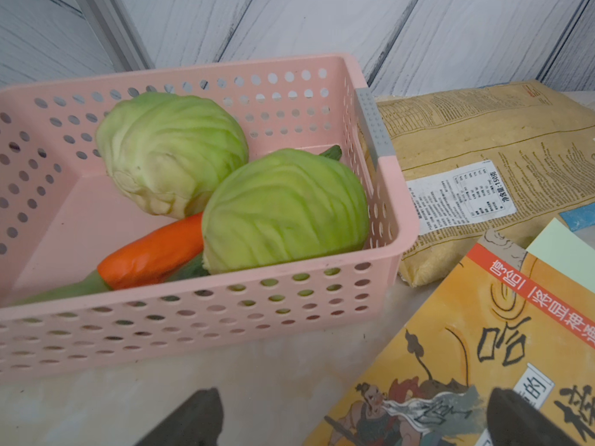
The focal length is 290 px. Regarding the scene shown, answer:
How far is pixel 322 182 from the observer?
0.14m

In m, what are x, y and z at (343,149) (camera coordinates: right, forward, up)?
(0.046, 0.272, 0.065)

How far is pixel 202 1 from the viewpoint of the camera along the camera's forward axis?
0.33 m

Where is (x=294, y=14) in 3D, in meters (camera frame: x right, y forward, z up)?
(0.000, 0.324, 0.214)

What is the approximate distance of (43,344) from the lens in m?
0.15

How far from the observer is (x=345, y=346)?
6.80 inches

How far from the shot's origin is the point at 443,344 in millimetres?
150

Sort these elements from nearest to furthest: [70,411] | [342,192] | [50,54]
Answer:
[342,192]
[70,411]
[50,54]

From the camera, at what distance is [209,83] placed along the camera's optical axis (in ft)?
0.85

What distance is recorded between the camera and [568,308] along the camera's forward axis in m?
0.14

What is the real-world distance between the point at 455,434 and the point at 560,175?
0.683 feet

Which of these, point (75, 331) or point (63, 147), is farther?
point (63, 147)

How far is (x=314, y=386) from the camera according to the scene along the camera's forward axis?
16.2 centimetres

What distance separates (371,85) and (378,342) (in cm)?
30.4

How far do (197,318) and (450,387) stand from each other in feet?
0.43

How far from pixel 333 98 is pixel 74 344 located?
0.24 metres
